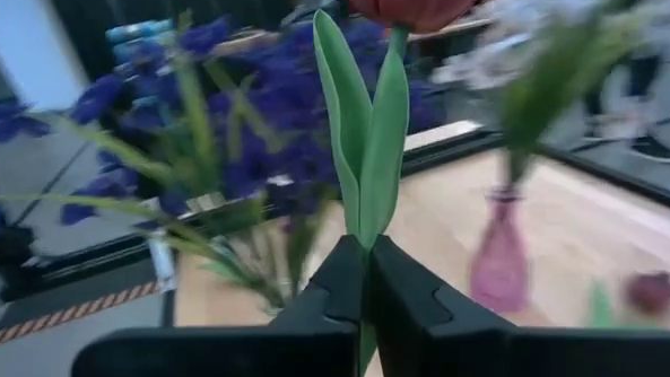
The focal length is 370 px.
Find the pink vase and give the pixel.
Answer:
(501, 264)

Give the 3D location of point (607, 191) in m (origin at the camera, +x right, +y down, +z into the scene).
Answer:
(0.473, 0.005, 0.628)

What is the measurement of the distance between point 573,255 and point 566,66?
31.9 cm

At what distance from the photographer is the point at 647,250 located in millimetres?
495

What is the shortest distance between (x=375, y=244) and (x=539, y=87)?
28.8 centimetres

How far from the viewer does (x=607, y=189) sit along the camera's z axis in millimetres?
635

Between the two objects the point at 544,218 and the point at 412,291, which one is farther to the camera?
the point at 544,218

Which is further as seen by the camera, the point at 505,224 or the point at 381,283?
the point at 505,224

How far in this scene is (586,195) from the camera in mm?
627

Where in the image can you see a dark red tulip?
[415, 0]

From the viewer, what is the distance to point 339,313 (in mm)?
62

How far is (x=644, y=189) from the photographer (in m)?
0.612

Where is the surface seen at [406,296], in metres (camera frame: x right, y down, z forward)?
(0.014, 0.021, 0.070)

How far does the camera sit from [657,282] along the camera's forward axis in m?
0.408

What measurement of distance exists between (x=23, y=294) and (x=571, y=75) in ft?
2.651

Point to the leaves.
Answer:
(362, 130)

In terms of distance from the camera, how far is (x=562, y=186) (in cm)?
66.3

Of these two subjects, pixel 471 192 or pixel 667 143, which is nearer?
pixel 471 192

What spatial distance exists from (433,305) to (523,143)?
1.041 feet

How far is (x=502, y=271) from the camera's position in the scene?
41.1cm
